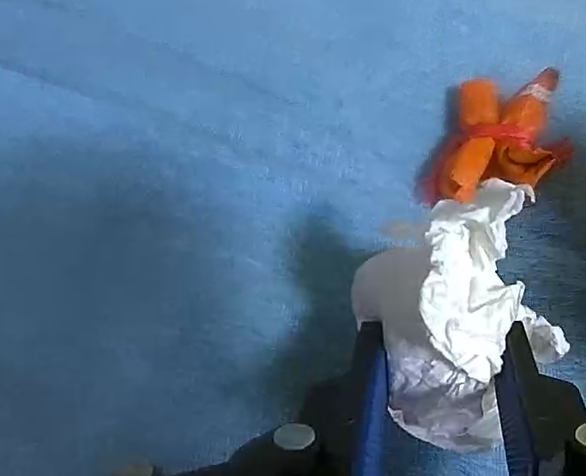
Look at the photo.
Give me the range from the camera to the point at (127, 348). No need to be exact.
roughly 13 centimeters

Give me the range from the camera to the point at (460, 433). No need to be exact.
roughly 10 centimeters

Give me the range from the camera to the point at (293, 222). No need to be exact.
roughly 16 centimeters

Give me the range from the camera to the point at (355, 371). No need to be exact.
roughly 10 centimeters

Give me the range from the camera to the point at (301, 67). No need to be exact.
roughly 20 centimeters

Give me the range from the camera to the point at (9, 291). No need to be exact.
roughly 13 centimeters

